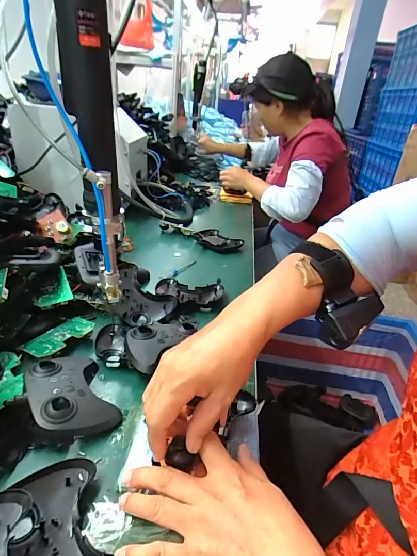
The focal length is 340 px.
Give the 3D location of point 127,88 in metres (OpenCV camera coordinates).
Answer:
(-0.462, -1.084, 1.939)

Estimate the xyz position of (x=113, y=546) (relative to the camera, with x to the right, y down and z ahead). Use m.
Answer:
(-0.076, 0.216, 0.272)

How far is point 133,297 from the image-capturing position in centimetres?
56.2

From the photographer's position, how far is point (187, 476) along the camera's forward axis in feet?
0.911

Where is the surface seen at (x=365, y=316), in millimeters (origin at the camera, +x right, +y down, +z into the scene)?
(147, 36, 317)

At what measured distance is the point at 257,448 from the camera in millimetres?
347

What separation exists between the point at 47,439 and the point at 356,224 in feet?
1.257

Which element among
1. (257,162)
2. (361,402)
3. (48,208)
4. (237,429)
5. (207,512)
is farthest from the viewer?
(257,162)

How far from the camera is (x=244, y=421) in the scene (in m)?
0.361

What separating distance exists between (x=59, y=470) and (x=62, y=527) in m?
0.045

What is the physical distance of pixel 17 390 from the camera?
0.381 m

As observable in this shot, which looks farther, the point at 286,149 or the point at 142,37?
the point at 142,37

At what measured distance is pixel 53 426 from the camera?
33.3cm

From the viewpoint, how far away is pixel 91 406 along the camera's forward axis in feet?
1.202

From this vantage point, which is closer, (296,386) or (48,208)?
(48,208)

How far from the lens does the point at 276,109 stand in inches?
42.97

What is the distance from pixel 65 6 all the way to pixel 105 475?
410 millimetres

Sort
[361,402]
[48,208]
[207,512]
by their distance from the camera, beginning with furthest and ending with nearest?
[361,402]
[48,208]
[207,512]

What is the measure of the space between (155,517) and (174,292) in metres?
0.407

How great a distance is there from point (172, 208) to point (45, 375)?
762mm

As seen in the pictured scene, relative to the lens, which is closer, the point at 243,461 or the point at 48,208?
the point at 243,461

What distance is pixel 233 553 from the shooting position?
22.8cm

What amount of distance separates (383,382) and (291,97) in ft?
3.593
